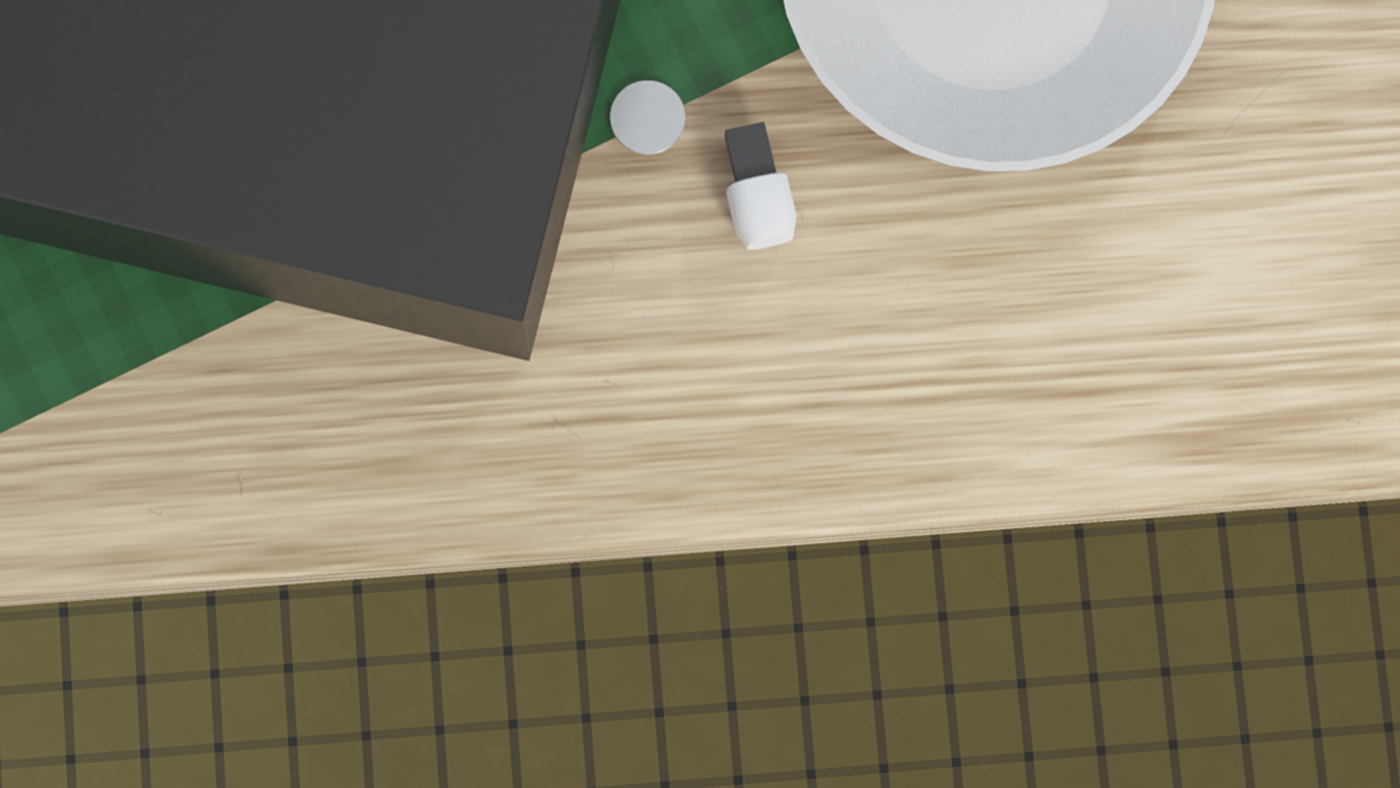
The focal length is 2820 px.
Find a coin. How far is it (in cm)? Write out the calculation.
Pixel: (647, 117)
Endpoints: (610, 117), (684, 117)
Size in the image = 684 - 610 = 74 px
True size ≈ 2.4 cm
Depth = focal length · true size / size in the image = 2820 · 2.4 / 74 = 91.5 cm
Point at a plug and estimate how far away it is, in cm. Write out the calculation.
Pixel: (758, 190)
Endpoints: (742, 126), (771, 245)
Size in the image = √((771 - 742)² + (245 - 126)²) = 122 px
True size ≈ 4.0 cm
Depth = focal length · true size / size in the image = 2820 · 4.0 / 122 = 92.5 cm
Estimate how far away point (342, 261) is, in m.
0.834
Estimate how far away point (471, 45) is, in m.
0.846
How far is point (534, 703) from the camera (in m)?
1.590
